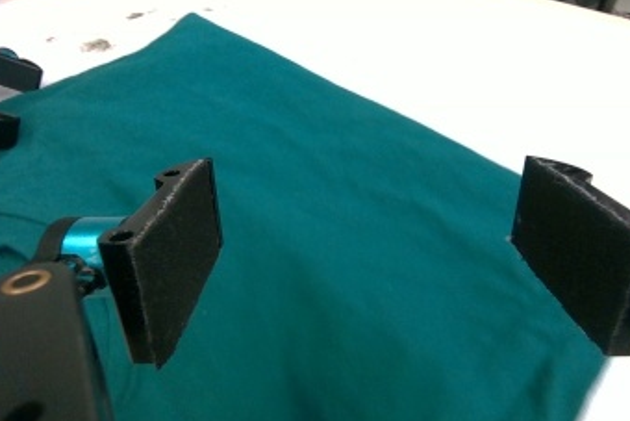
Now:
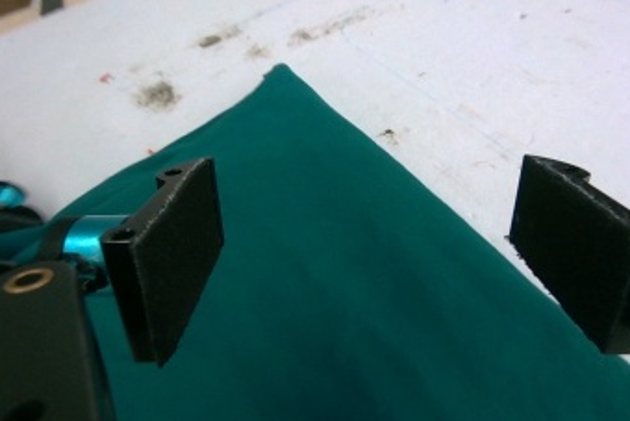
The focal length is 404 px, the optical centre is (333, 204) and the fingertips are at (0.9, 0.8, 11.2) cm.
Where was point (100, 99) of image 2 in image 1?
[51, 51]
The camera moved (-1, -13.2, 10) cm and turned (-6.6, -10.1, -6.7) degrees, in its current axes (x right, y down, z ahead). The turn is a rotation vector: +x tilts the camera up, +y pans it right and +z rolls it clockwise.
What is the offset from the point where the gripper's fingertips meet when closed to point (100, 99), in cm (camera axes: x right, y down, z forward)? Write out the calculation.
Match in image 1: (51, 51)
Lens distortion: small
Corrected for the turn = (51, 51) rotated by (6.6, 10.1, 6.7) degrees = (155, -14)
Parallax in y = -14 - 99 = -113 px
Pixels from centre = -14 - 204 = -218 px
Depth = (focal length · move down - pixels from centre · move ahead) / parallax = (404 · (-13.2) - (-218) · 10) / (-113) = (-5332.8 - (-2180)) / (-113) = -3152.8 / (-113) = 27.9 cm
Right of the camera ≈ -16.3 cm
Down from the camera ≈ -7.4 cm
Offset = (right, down, depth) - fingertips = (-16.3, -7.4, 27.9) - (0.9, 0.8, 11.2) = (-17.2, -8.2, 16.7) cm
If I closed now, would that point be between the fingertips? no
